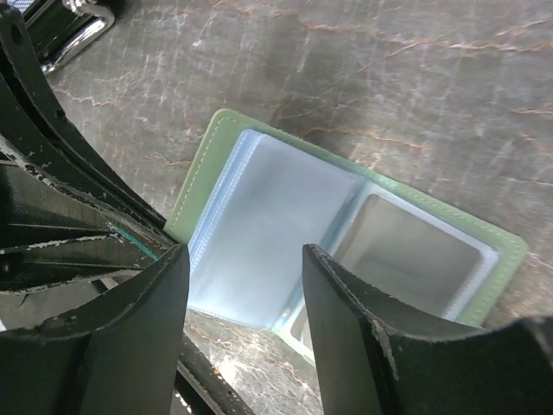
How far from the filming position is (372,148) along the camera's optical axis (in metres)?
0.19

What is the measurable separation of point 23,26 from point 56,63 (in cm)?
21.0

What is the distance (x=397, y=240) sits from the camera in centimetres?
18.4

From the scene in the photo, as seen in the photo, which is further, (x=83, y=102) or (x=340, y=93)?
(x=83, y=102)

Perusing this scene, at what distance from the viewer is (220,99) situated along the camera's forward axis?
234 mm

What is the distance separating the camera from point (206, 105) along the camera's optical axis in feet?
0.78

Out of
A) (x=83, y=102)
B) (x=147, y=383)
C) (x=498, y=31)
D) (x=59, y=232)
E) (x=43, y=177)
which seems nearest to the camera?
(x=147, y=383)

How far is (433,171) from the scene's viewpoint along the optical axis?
0.584ft

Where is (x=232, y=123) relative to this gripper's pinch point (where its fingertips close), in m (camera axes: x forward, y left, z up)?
(0.004, 0.006, 0.052)

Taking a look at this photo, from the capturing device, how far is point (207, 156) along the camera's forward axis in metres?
0.15

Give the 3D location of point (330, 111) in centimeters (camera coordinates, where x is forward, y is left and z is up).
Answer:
(20.1, -2.8, 5.1)

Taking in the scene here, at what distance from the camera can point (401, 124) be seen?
18.5 centimetres

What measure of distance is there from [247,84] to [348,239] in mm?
110

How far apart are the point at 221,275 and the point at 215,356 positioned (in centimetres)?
8.2

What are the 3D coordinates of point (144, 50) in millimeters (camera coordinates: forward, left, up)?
(265, 96, 115)

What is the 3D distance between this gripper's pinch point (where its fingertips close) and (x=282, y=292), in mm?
56

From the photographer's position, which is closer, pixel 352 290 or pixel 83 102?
pixel 352 290

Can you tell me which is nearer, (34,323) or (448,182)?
(448,182)

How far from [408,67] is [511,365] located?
6.80 inches

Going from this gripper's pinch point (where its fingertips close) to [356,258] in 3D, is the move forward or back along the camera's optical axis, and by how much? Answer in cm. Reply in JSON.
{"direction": "forward", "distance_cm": 4.4}

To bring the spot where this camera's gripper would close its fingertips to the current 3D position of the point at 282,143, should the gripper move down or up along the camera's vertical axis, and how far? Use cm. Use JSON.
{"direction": "up", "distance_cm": 4.6}

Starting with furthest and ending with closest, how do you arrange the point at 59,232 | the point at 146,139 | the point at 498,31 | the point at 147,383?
the point at 146,139 → the point at 498,31 → the point at 59,232 → the point at 147,383

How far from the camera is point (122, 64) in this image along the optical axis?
0.28m

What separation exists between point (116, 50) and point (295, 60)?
156 millimetres

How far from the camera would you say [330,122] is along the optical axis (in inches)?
7.92

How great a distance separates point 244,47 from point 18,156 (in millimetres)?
153

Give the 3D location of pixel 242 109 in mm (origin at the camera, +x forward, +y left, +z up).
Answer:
(226, 21, 60)
